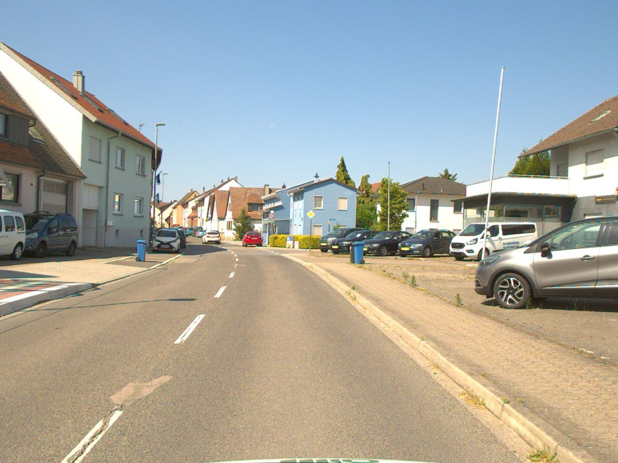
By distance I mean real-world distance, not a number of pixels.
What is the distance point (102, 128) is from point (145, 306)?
27.6 metres

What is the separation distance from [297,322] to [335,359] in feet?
9.67

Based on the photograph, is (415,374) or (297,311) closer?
(415,374)

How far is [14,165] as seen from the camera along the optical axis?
2687 cm

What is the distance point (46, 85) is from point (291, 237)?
28.9m

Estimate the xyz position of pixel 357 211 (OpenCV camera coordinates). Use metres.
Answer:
(5.63, -2.22, 72.11)

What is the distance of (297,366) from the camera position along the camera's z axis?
7121mm

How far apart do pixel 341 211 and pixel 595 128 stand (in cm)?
3211

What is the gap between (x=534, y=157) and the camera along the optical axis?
4520cm

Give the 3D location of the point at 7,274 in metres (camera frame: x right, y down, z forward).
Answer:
(-8.91, 1.21, 18.24)

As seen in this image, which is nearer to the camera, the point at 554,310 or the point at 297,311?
the point at 554,310

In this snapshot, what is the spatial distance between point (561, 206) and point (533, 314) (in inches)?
1142

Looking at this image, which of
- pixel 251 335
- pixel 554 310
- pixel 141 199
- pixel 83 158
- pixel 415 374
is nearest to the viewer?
pixel 415 374

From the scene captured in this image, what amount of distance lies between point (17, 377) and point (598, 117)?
122 ft

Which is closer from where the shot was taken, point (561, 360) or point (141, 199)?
point (561, 360)

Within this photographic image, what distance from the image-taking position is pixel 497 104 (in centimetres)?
2271

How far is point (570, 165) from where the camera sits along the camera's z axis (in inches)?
1460

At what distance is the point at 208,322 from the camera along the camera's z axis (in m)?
10.2

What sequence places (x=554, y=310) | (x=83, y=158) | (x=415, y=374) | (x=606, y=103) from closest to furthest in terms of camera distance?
(x=415, y=374), (x=554, y=310), (x=83, y=158), (x=606, y=103)

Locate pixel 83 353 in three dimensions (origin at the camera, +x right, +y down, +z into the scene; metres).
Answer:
(-2.80, 1.45, 7.71)

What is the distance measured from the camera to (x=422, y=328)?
9.04 m

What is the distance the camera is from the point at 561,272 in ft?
35.8

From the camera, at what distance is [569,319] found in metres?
9.45
